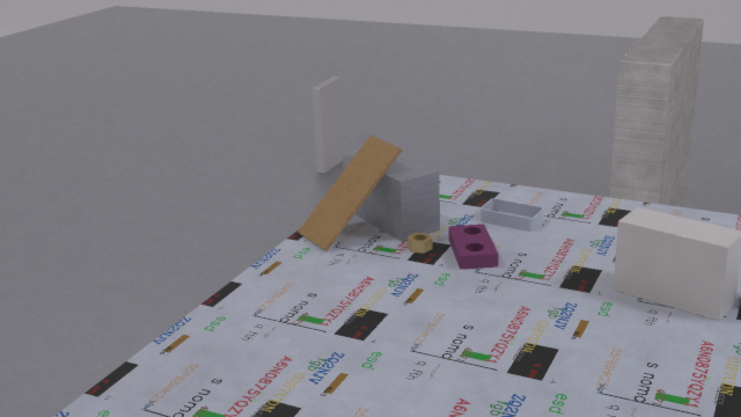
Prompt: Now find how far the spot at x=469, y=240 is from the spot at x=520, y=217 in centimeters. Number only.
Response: 9.0

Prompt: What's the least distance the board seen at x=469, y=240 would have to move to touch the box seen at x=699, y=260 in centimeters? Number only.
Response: 12.8

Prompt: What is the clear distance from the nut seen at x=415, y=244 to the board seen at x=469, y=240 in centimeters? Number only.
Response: 2.2

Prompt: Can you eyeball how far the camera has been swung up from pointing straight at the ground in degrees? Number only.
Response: 67

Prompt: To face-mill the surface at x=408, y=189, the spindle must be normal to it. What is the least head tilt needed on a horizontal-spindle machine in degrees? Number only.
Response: 0

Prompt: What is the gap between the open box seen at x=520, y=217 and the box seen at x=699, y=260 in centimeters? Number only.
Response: 14.8

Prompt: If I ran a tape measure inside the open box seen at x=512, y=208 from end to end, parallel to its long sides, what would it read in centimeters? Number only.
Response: 6.7

